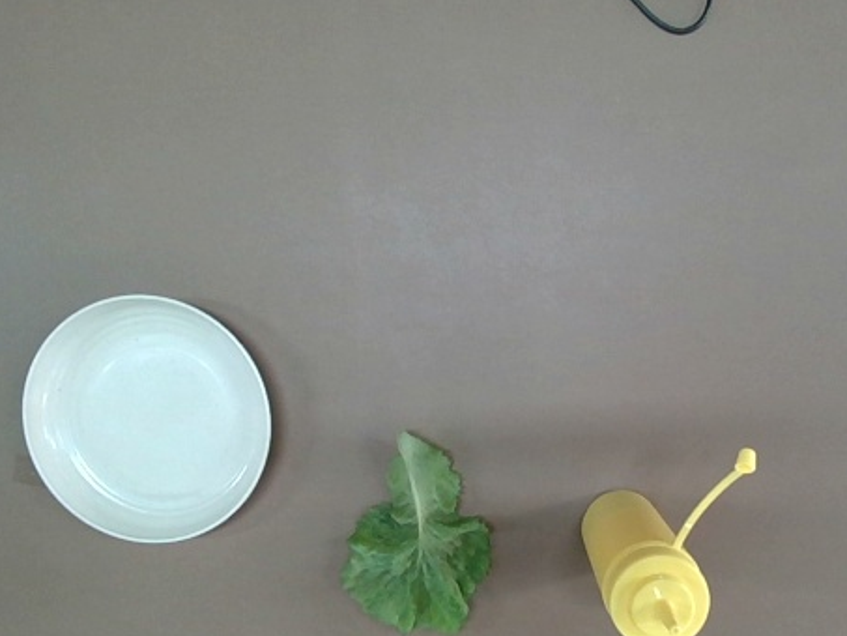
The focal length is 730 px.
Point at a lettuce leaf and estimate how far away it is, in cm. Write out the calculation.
Pixel: (417, 565)
Opposite edges: (385, 622), (460, 475)
Span in pixels = √((460 − 385)² + (622 − 475)²) = 165 px
Physical span ≈ 13.8 cm
Depth = focal length × physical span / span in pixels = 730 × 13.8 / 165 = 61.1 cm
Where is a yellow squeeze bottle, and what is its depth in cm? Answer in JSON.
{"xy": [644, 588], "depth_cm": 43.2}
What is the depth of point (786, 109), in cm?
55.7
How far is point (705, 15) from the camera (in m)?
0.550
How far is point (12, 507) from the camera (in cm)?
60.6
